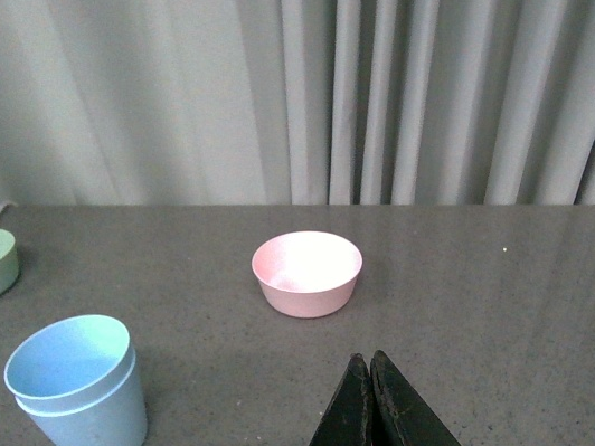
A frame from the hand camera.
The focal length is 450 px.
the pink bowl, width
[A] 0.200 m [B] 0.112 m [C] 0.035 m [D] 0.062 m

[B] 0.112 m

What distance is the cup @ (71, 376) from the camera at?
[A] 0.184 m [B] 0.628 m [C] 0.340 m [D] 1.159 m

[C] 0.340 m

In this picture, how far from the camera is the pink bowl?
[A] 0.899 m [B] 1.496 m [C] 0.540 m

[C] 0.540 m

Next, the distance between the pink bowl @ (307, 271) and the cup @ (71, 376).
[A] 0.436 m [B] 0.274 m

[B] 0.274 m

